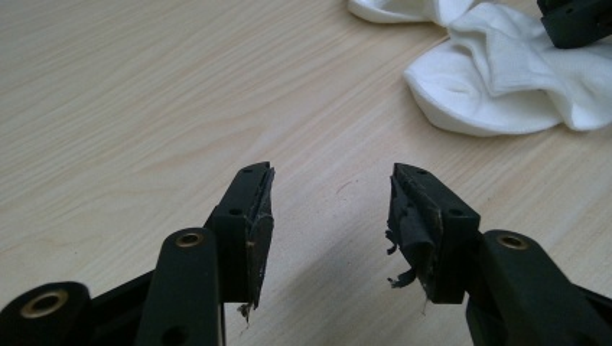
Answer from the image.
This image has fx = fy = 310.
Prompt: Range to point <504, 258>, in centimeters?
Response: 6.2cm

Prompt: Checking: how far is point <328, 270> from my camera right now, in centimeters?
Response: 12.5cm

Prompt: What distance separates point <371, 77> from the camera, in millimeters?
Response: 187mm

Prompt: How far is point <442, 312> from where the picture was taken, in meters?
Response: 0.112m

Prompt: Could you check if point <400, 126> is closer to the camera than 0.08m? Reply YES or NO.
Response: NO

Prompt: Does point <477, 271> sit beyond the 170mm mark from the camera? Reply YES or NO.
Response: NO

